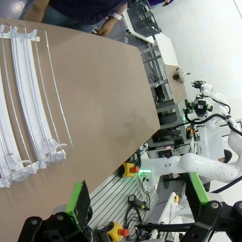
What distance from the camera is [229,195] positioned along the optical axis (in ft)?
9.663

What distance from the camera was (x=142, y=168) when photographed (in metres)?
1.137

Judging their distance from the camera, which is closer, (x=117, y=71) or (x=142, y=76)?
(x=117, y=71)

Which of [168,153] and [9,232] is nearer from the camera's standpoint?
[9,232]

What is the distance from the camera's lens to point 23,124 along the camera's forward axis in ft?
1.384

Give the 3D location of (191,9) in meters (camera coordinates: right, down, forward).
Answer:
(1.740, -2.874, 3.795)

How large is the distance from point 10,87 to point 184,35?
458.1cm

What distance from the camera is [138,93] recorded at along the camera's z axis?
1074 mm

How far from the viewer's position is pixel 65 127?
548 mm

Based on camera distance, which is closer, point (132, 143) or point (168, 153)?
point (132, 143)

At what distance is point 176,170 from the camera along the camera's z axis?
1.022m

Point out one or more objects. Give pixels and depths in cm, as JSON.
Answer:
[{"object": "dispenser", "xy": [28, 101], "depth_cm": 44.3}]

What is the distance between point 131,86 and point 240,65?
375.1cm

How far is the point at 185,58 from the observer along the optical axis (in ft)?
13.633

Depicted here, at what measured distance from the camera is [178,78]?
9.578 ft

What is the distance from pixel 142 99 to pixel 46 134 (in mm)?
743

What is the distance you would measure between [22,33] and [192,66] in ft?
14.127

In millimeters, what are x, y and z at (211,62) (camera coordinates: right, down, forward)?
(2116, -1409, 3805)
